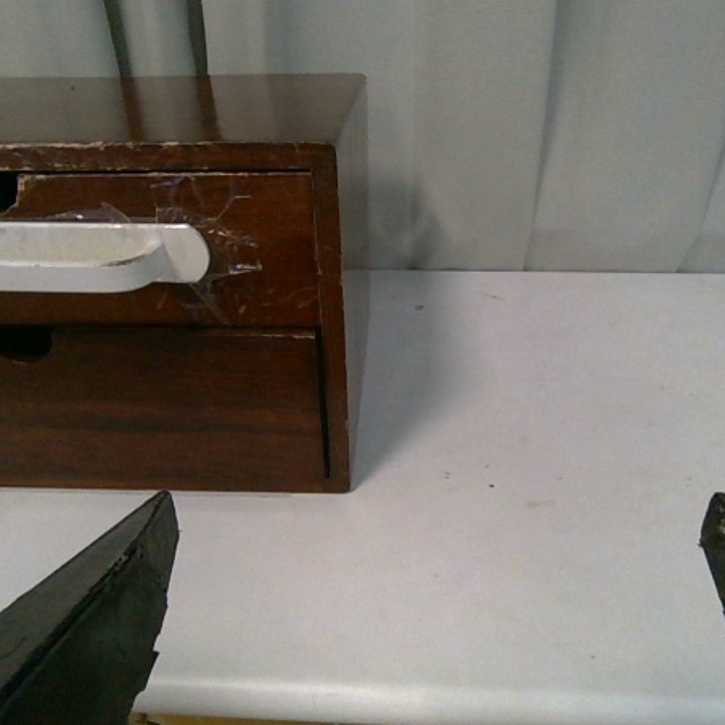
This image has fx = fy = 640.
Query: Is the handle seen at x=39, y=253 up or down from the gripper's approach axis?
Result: Go down.
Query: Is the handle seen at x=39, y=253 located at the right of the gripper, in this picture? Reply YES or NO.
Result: NO.
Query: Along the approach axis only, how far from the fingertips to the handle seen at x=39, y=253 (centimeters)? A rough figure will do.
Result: Roughly 21 cm ahead of the tips.
